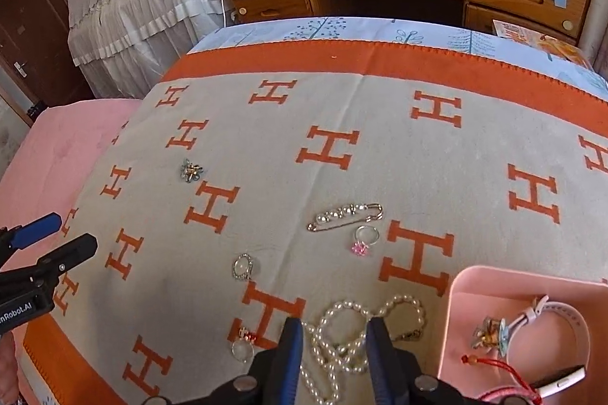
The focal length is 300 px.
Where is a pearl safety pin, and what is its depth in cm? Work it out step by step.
Position in the image: (345, 217)
Endpoints: (310, 222), (382, 209)
Size in pixels = sqrt((382 - 310)**2 + (222 - 209)**2) = 73 px
Physical size ~ 5.3 cm
Distance = focal length * physical size / size in pixels = 300 * 5.3 / 73 = 21.8 cm
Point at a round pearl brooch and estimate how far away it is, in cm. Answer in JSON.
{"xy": [243, 267], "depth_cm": 21.4}
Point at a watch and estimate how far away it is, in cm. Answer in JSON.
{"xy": [559, 327], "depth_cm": 15.1}
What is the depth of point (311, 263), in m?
0.205
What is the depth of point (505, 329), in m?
0.141
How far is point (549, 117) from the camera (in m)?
0.222
